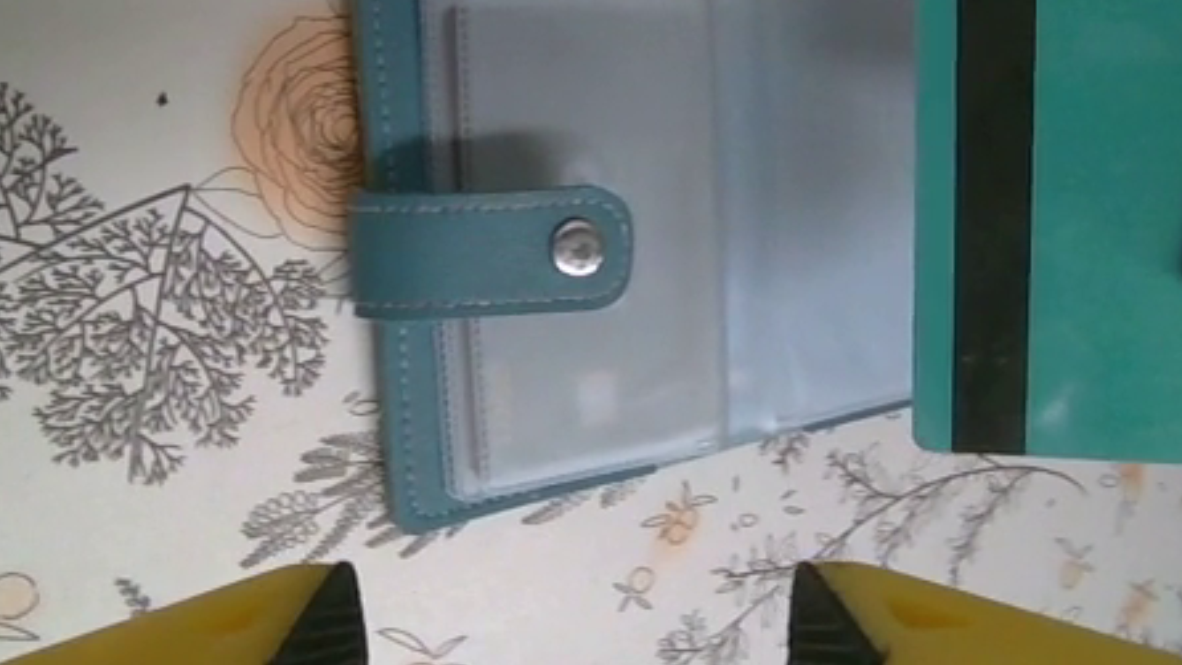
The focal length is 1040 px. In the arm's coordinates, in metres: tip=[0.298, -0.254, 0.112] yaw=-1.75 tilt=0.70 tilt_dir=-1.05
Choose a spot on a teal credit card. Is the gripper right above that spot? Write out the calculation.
Teal credit card: pixel (1093, 205)
Going straight down, the gripper lands at: (265, 429)
Offset right in the picture ≈ 0.117 m
Offset up in the picture ≈ 0.037 m
Picture right, in the arm's axes = (cos(yaw), sin(yaw)) = (cos(-1.75), sin(-1.75)) = (-0.178, -0.984)
Picture up, in the arm's axes = (-sin(yaw), cos(yaw)) = (0.984, -0.178)
Move = offset right · picture right + offset up · picture up = 0.117 · (-0.178, -0.984) + 0.037 · (0.984, -0.178) = (0.016, -0.122) m
Target = tip + move = (0.298, -0.254) + (0.016, -0.122) = (0.314, -0.376) m
Length of the move = √(0.016² + (-0.122)²) = 0.123 m
Lined up (within 0.02 m)? 0.123 ≥ 0.02, so no
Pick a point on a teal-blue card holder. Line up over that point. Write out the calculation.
Teal-blue card holder: pixel (496, 231)
Going straight down, the gripper lands at: (265, 429)
Offset right in the picture ≈ 0.033 m
Offset up in the picture ≈ 0.033 m
Picture right, in the arm's axes = (cos(yaw), sin(yaw)) = (cos(-1.75), sin(-1.75)) = (-0.178, -0.984)
Picture up, in the arm's axes = (-sin(yaw), cos(yaw)) = (0.984, -0.178)
Move = offset right · picture right + offset up · picture up = 0.033 · (-0.178, -0.984) + 0.033 · (0.984, -0.178) = (0.027, -0.038) m
Target = tip + move = (0.298, -0.254) + (0.027, -0.038) = (0.325, -0.292) m
Length of the move = √(0.027² + (-0.038)²) = 0.047 m
Lined up to begin with (within 0.02 m)? 0.047 ≥ 0.02, so no
